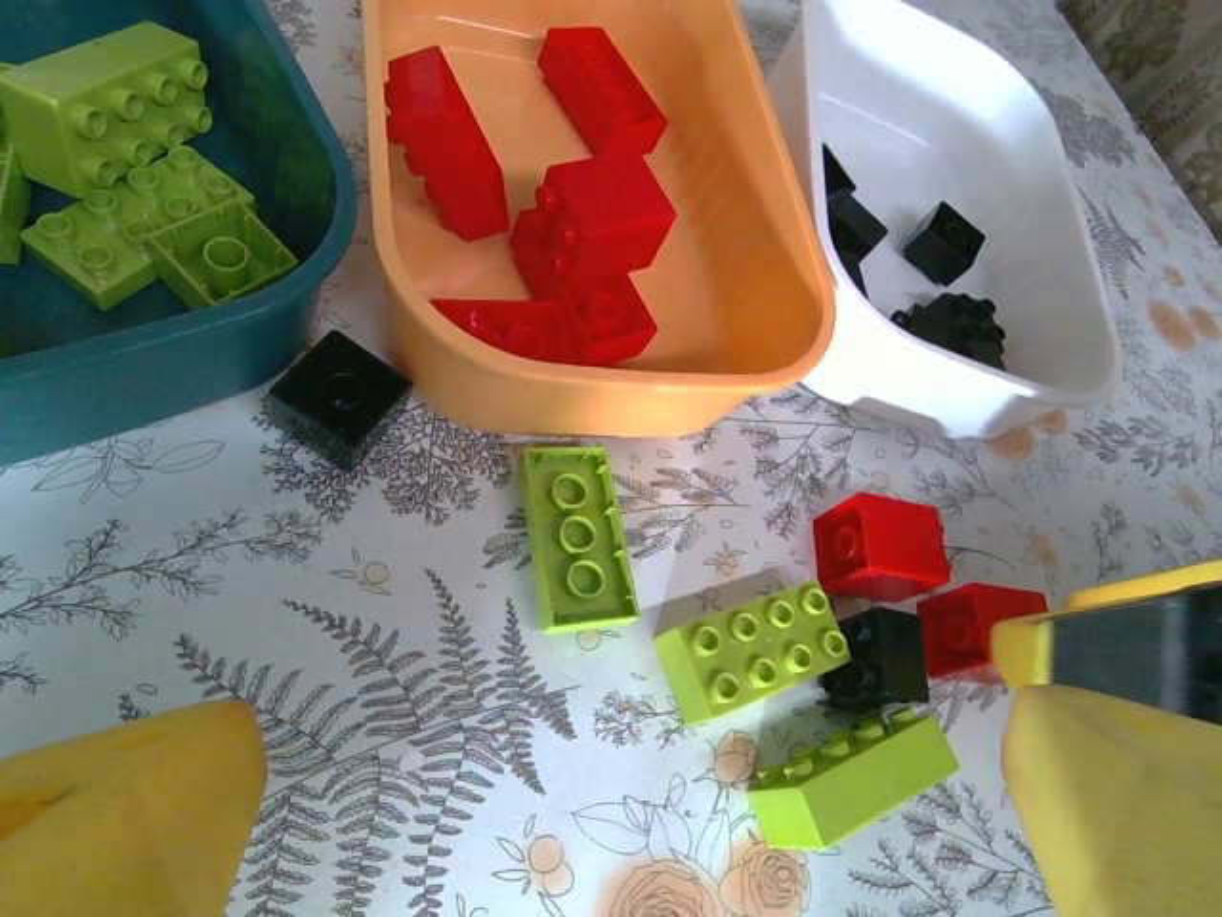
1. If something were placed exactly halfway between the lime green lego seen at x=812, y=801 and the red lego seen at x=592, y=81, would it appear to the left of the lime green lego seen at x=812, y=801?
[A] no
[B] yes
B
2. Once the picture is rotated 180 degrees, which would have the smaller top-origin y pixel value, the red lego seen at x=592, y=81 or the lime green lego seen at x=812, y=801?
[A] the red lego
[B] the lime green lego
B
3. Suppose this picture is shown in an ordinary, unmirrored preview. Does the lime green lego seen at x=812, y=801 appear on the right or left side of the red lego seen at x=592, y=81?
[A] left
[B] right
B
